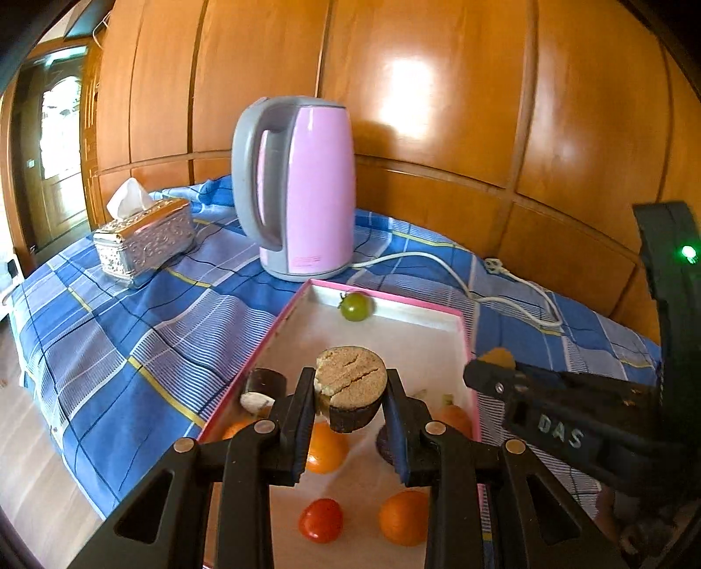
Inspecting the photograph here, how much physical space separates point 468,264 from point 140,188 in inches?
22.64

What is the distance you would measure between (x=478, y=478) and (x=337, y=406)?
5.5 centimetres

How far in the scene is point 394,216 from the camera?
1.636 ft

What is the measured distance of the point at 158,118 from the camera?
0.501 meters

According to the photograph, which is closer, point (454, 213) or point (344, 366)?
point (344, 366)

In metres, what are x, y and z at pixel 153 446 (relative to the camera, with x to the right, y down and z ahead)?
(-0.155, 0.113, 0.150)

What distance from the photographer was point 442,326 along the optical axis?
300 millimetres

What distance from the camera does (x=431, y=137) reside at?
39.6cm

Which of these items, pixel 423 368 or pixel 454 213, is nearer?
pixel 423 368

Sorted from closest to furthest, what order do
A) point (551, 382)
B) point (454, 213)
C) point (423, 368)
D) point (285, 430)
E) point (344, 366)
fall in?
point (285, 430)
point (344, 366)
point (551, 382)
point (423, 368)
point (454, 213)

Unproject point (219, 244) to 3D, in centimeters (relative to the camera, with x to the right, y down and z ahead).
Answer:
(-23.3, -10.8, 43.9)

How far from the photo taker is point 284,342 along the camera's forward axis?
0.845 feet

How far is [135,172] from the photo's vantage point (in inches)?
24.85

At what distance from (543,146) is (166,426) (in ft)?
2.125

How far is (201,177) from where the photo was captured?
22.96 inches

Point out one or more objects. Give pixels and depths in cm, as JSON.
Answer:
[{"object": "pink-rimmed tray", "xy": [431, 346], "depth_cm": 28.0}, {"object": "blue checked cloth", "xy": [132, 333], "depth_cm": 24.5}, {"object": "pink kettle", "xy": [307, 188], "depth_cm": 29.3}]

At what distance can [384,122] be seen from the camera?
1.332ft

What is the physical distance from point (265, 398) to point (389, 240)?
395 millimetres
